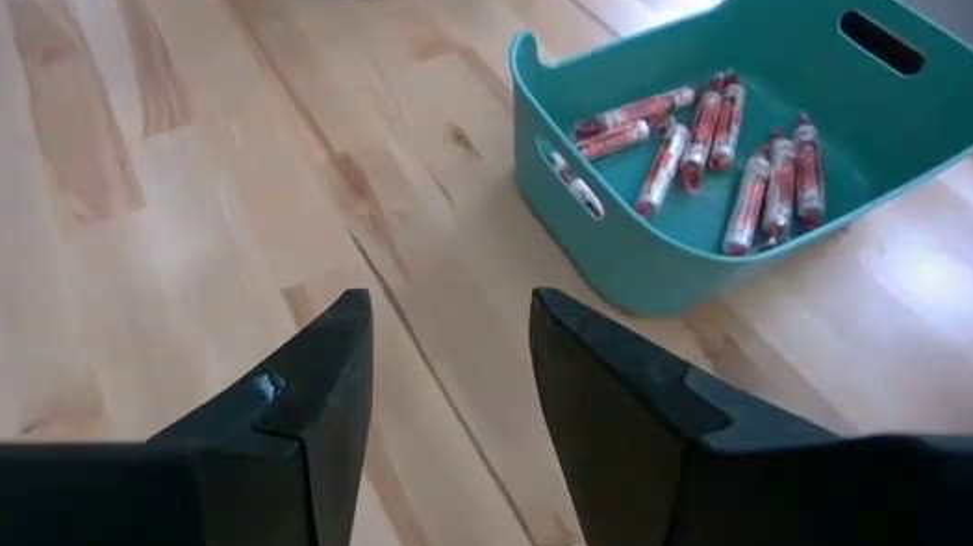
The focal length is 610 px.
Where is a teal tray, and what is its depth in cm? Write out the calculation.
Location: (834, 54)
Endpoints: (534, 208), (911, 10)
Size in pixels = √((911 - 534)² + (208 - 10)²) = 426 px
Physical size ≈ 20.9 cm
Depth = focal length × physical size / size in pixels = 610 × 20.9 / 426 = 29.9 cm
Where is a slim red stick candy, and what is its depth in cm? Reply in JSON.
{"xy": [753, 184], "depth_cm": 31.2}
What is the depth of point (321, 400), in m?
0.065
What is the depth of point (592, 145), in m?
0.329
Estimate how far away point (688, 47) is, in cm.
34.4
